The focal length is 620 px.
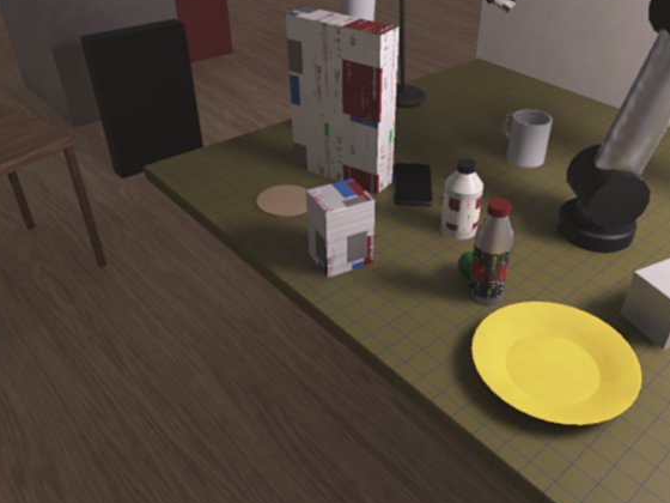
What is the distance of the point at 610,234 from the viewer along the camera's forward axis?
0.973 m

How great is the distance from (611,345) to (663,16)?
1.523 feet

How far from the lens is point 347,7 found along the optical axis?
3.724 feet

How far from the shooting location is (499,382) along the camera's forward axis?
757mm

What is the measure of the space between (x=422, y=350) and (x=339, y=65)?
0.511 m

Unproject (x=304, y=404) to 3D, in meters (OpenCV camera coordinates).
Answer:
(-0.077, 0.394, 1.624)

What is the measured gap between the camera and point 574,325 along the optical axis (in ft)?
2.742

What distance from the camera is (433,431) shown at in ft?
5.053

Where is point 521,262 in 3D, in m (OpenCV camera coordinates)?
(0.298, 0.018, 0.974)

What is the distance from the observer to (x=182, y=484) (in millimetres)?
1452

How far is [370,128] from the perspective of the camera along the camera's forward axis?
1.078m

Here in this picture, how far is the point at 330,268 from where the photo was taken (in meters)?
0.944

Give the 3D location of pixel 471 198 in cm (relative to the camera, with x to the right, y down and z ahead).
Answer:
(22.0, -8.5, 98.1)

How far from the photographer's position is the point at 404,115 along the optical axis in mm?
1427
